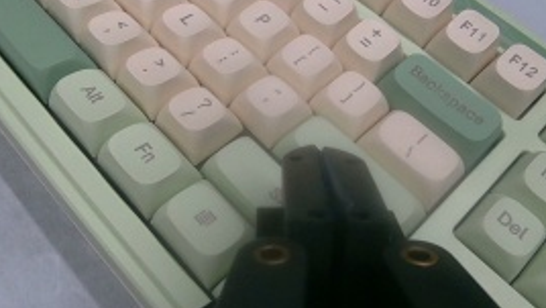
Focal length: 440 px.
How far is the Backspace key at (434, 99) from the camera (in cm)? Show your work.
True size ≈ 3.6 cm
Endpoints: (395, 67), (490, 146)
Size in the image = √((490 - 395)² + (146 - 67)²) = 124 px
Distance = focal length × true size / size in the image = 440 × 3.6 / 124 = 12.8 cm
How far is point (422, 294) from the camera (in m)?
0.064
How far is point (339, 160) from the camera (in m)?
0.096
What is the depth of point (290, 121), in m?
0.123
